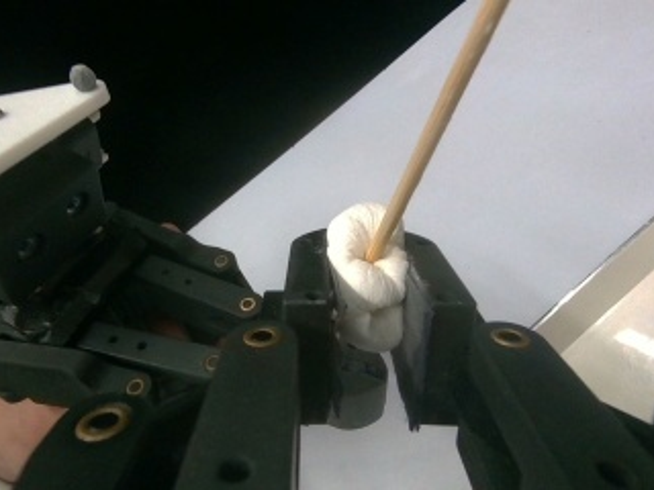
Compute the norm of the vector from the spot at (516,388) to the spot at (219,129). Give it in mm. Just the number.

958

How much distance separates the camera from the spot at (599,350), in mm? Just the number.

185

How far is the spot at (354,115) away from the spot at (599,350), in mm? Just the number.

311

Is the spot at (372,158) further away from the camera than the spot at (536,374)?

Yes

Tell me the distance from the viewpoint to the spot at (354,115). Give it in mm. Just the number.

431

Depth of the spot at (360,156) from the viewer, in mm? Just the number.

377

Does the spot at (219,129) appear closer to the camera than the spot at (516,388) in this picture?

No

Length of the straight line joining the spot at (372,158) and the spot at (536,374), in mm? Just the number.

317

